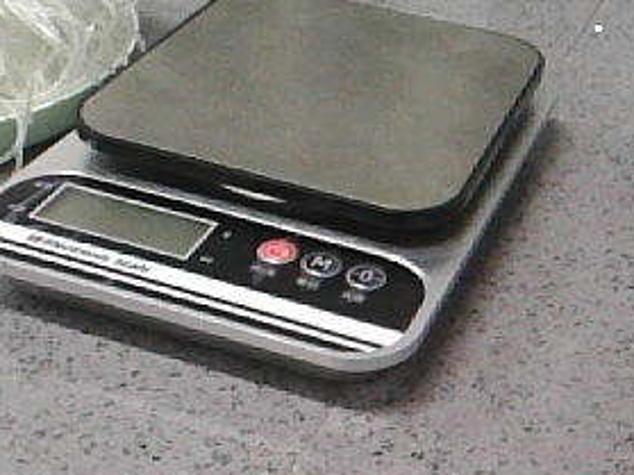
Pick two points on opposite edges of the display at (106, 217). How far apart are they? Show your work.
Physical span ≈ 5.5 cm
Edge pixels: (43, 200), (204, 243)
Apparent span = √((204 - 43)² + (243 - 200)²) = 167 px
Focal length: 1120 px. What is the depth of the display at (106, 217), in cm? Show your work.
Distance from the camera = focal length × physical span / apparent span = 1120 × 5.5 / 167 = 36.9 cm
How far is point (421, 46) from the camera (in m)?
0.434
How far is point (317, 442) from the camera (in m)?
0.312
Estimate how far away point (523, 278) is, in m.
0.382
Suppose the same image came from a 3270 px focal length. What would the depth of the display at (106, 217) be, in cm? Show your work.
Distance from the camera = focal length × physical span / apparent span = 3270 × 5.5 / 167 = 107.7 cm
